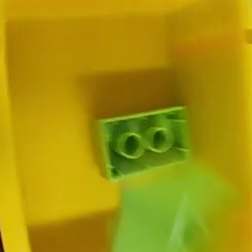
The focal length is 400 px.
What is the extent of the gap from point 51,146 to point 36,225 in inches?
1.72

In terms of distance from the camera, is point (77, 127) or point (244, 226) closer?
point (244, 226)

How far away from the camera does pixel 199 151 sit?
0.210 m

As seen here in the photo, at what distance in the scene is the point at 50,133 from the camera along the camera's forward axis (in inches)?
8.28

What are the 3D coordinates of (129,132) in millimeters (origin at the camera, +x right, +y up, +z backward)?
(2, -3, -208)

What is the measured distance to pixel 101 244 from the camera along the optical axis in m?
0.222

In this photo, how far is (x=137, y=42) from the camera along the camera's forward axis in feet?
0.736

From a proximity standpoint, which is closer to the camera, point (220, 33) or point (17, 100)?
point (220, 33)

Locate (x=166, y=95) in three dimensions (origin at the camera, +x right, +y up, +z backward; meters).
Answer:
(0.024, 0.018, -0.233)

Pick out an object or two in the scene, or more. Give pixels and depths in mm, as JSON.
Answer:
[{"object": "yellow plastic bin", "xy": [26, 8], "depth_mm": 177}]

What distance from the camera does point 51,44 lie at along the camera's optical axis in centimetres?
20.7

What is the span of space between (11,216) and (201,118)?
11.3cm

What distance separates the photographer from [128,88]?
22.5 cm

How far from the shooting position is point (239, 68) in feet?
0.562

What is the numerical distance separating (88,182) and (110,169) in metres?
0.017

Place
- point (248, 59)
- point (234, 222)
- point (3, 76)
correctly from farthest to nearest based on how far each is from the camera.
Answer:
point (234, 222) → point (248, 59) → point (3, 76)

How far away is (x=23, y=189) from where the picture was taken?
20.3cm

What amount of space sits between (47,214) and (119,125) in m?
0.062
